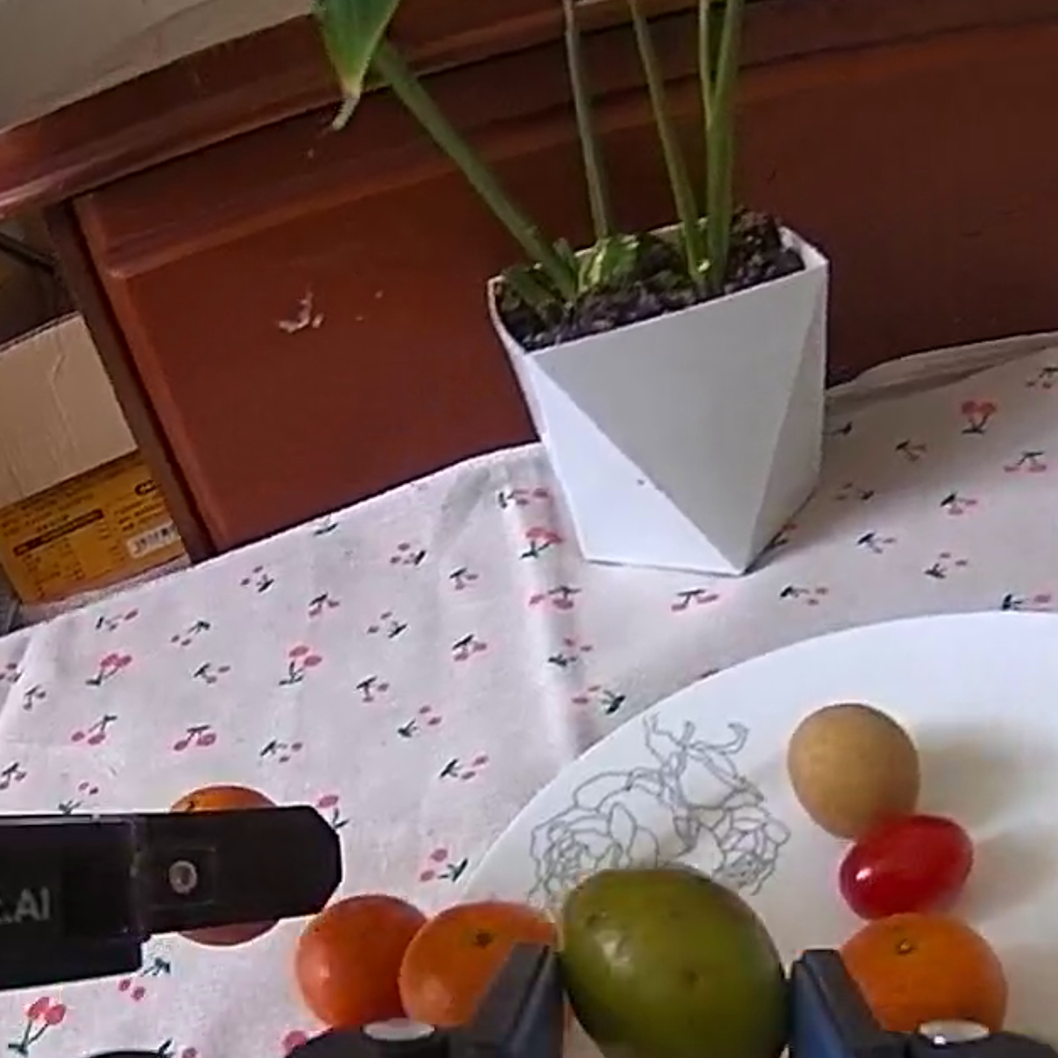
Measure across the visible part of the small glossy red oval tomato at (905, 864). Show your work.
True size ≈ 2.7 cm
Opposite edges: (838, 876), (972, 854)
Size in the image = √((972 - 838)² + (876 - 854)²) = 136 px
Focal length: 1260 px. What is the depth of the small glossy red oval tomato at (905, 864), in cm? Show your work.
Distance = focal length × true size / size in the image = 1260 × 2.7 / 136 = 25.0 cm
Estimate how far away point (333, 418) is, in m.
0.42
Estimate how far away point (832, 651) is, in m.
0.31
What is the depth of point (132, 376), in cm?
40.9
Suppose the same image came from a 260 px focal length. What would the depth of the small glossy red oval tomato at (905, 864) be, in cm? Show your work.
Distance = focal length × true size / size in the image = 260 × 2.7 / 136 = 5.2 cm
